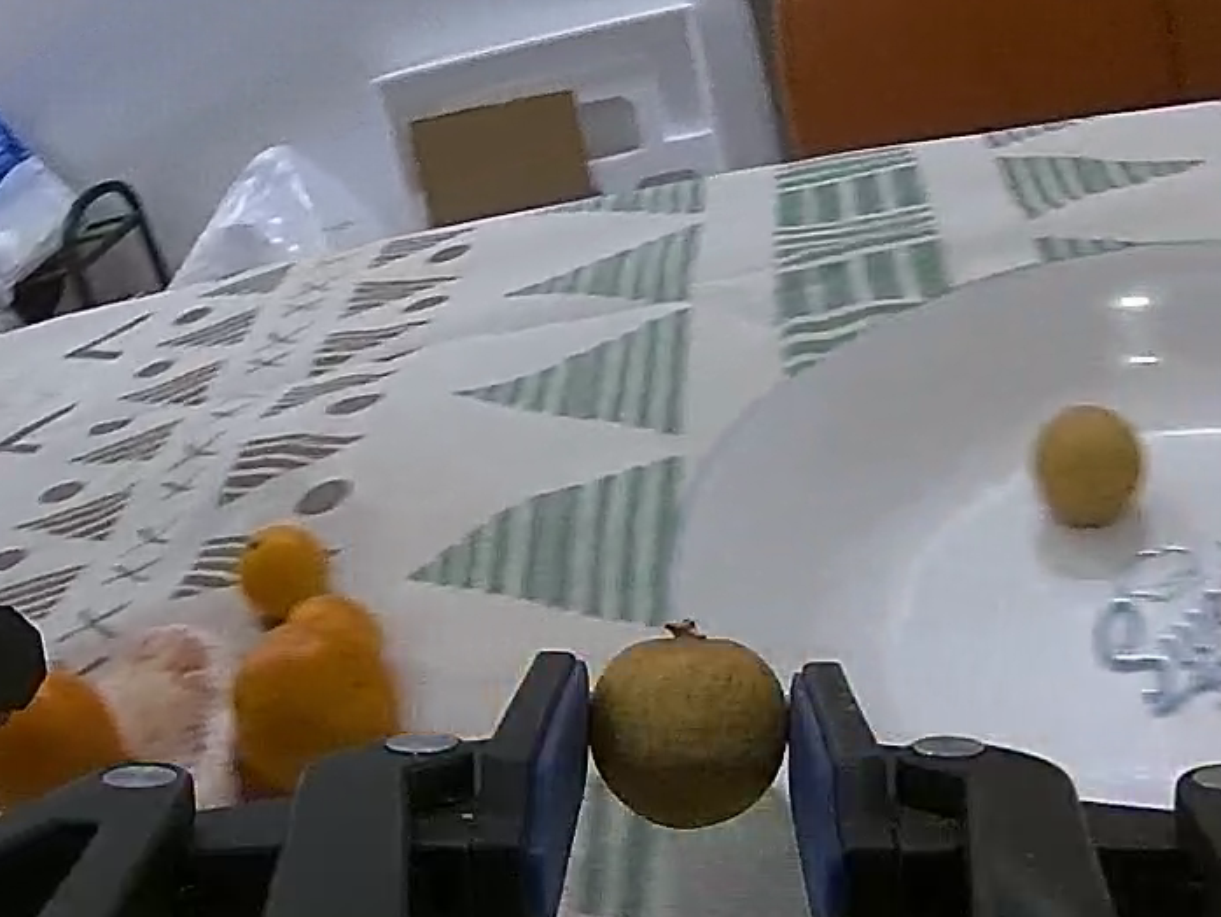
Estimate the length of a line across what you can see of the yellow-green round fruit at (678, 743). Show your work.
Actual size ≈ 2.0 cm
Opposite edges: (650, 821), (718, 639)
Apparent size = √((718 − 650)² + (821 − 639)²) = 194 px
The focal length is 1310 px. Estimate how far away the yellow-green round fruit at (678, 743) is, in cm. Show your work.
Distance = focal length × actual size ÷ apparent size = 1310 × 2.0 ÷ 194 = 13.5 cm
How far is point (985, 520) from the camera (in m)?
0.29
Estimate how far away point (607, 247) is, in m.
0.51
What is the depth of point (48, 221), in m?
1.83
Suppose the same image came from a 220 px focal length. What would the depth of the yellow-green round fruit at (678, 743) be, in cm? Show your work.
Distance = focal length × actual size ÷ apparent size = 220 × 2.0 ÷ 194 = 2.3 cm
